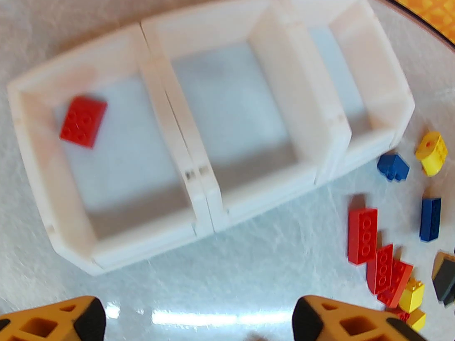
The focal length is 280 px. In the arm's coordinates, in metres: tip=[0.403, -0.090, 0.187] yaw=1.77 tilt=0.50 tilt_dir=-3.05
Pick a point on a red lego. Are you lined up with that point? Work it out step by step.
Red lego: at (85, 114)
Going straight down, the gripper lands at: (168, 230)
Gap right in the picture ≈ -0.077 m
Gap up in the picture ≈ 0.102 m
Picture right, in the arm's axes = (cos(yaw), sin(yaw)) = (cos(1.77), sin(1.77)) = (-0.198, 0.980)
Picture up, in the arm's axes = (-sin(yaw), cos(yaw)) = (-0.980, -0.198)
Move = gap right * picture right + gap up * picture up = -0.077 * (-0.198, 0.980) + 0.102 * (-0.980, -0.198) = (-0.085, -0.096) m
Target = tip + move = (0.403, -0.090) + (-0.085, -0.096) = (0.318, -0.186) m
Distance to move = sqrt((-0.085)^2 + (-0.096)^2) = 0.128 m
Lined up (within 0.02 m)? 0.128 >= 0.02, so no
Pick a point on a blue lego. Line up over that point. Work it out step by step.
Blue lego: at (393, 167)
Going straight down, the gripper lands at: (168, 230)
Gap right in the picture ≈ 0.259 m
Gap up in the picture ≈ 0.054 m
Picture right, in the arm's axes = (cos(yaw), sin(yaw)) = (cos(1.77), sin(1.77)) = (-0.198, 0.980)
Picture up, in the arm's axes = (-sin(yaw), cos(yaw)) = (-0.980, -0.198)
Move = gap right * picture right + gap up * picture up = 0.259 * (-0.198, 0.980) + 0.054 * (-0.980, -0.198) = (-0.104, 0.243) m
Target = tip + move = (0.403, -0.090) + (-0.104, 0.243) = (0.299, 0.153) m
Distance to move = sqrt((-0.104)^2 + 0.243^2) = 0.264 m
Already lined up (within 0.02 m)? 0.264 >= 0.02, so no
